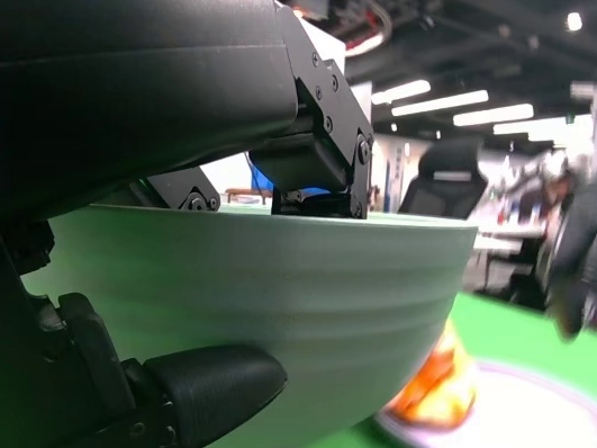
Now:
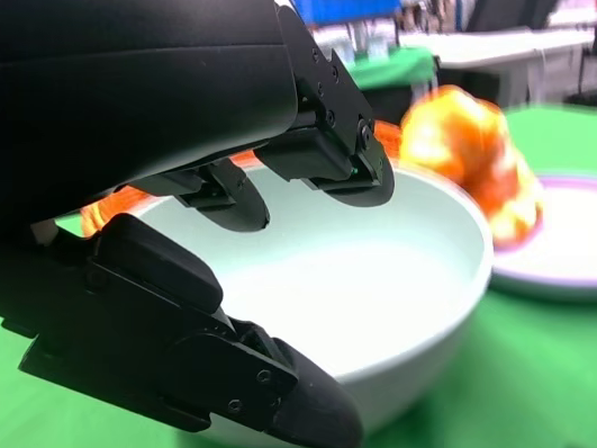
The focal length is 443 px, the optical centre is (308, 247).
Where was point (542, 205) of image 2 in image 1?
[476, 390]
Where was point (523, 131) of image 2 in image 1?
[450, 315]
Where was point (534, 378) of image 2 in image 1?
out of view
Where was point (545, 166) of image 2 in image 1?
[473, 350]
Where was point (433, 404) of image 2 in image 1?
out of view
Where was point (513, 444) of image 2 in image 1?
out of view
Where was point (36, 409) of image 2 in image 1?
out of view
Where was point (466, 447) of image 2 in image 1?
out of view
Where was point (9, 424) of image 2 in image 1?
out of view
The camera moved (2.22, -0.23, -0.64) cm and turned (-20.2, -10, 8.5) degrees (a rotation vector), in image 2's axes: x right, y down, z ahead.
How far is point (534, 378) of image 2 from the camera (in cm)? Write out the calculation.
Match in image 1: out of view, so can't triangulate
Depth ≈ 24.6 cm
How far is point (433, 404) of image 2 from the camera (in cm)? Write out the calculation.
Match in image 1: out of view, so can't triangulate
Depth ≈ 24.0 cm
